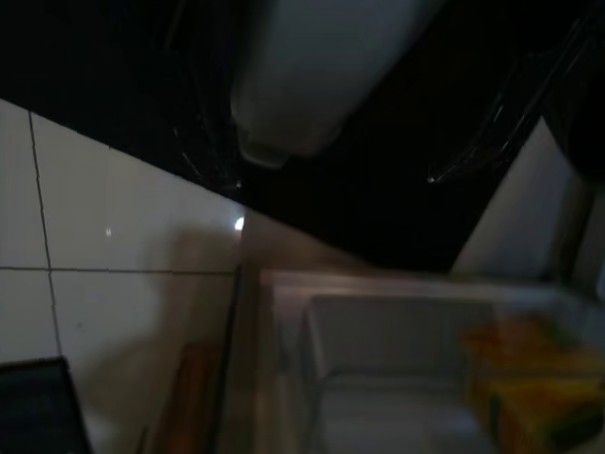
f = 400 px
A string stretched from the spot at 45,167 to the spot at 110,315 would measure 9.6 in.
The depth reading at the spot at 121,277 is 23.8 in.
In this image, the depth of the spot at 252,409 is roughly 10.8 in.
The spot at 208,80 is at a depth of 2.8 in.
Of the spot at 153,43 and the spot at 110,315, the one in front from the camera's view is the spot at 153,43.
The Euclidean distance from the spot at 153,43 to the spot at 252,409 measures 10.4 in.
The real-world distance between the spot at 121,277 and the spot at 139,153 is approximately 7.7 in.
